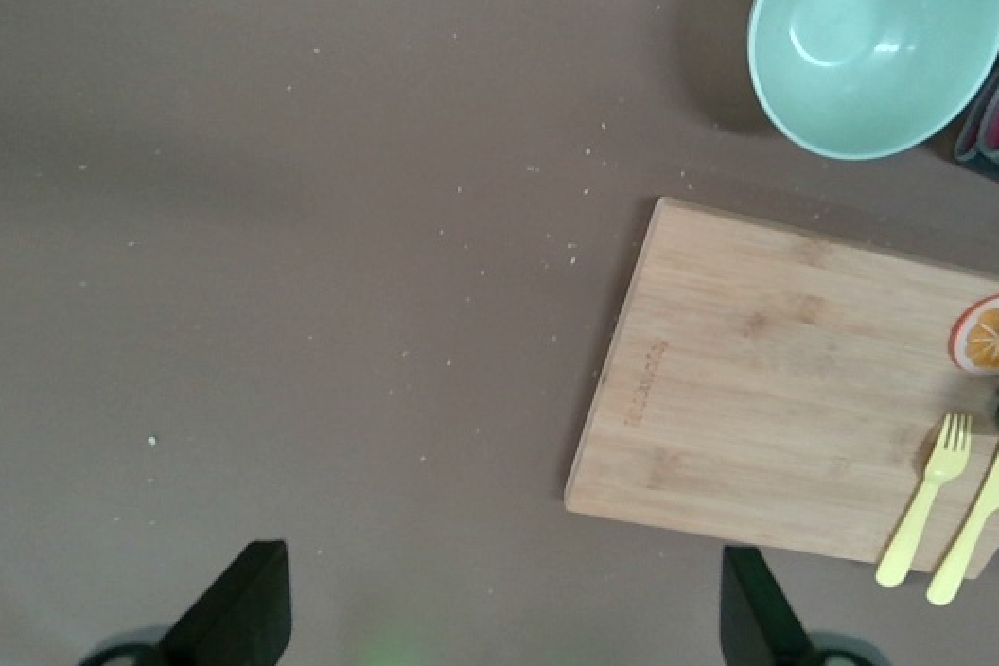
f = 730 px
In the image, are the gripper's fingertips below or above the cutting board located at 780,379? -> below
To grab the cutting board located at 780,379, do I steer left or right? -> right
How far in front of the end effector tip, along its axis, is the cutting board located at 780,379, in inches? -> 12.1in
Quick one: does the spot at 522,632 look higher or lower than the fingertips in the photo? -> lower
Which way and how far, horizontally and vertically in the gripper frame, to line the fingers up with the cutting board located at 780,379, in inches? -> 6.1in to the right, 1.2in down
